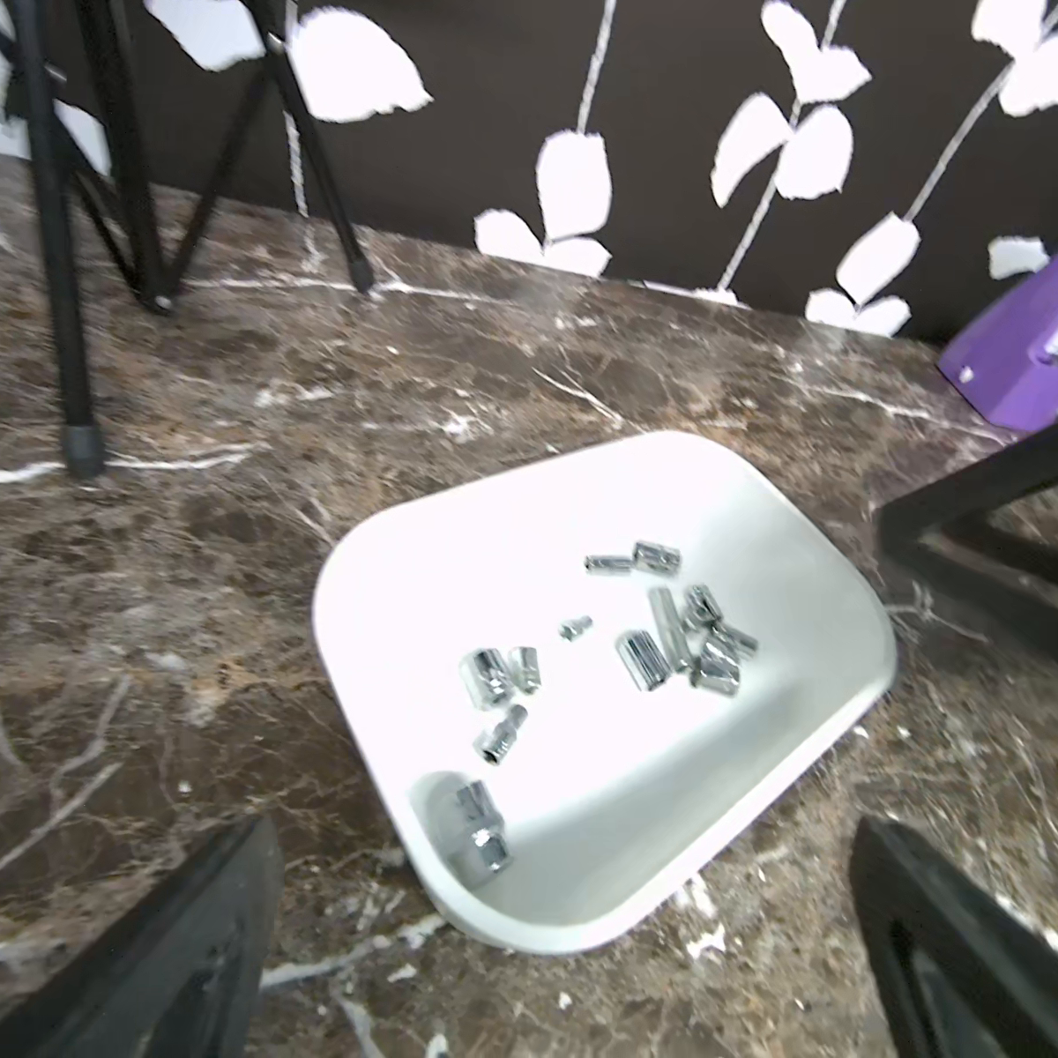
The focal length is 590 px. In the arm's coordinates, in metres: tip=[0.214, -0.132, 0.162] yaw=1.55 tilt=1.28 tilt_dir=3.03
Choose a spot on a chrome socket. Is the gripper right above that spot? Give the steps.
Chrome socket: pixel (644, 659)
Spot straight below the gripper: (445, 1010)
Error right in the image ≈ 0.079 m
Error up in the image ≈ 0.136 m
Image right, in the arm's axes = (cos(yaw), sin(yaw)) = (cos(1.55), sin(1.55)) = (0.021, 1.000)
Image up, in the arm's axes = (-sin(yaw), cos(yaw)) = (-1.000, 0.021)
Move = error right × image right + error up × image up = 0.079 × (0.021, 1.000) + 0.136 × (-1.000, 0.021) = (-0.134, 0.082) m
New position = tip + move = (0.214, -0.132) + (-0.134, 0.082) = (0.080, -0.050) m
Distance to move = √((-0.134)² + 0.082²) = 0.157 m
Lined up (within 0.02 m)? 0.157 ≥ 0.02, so no
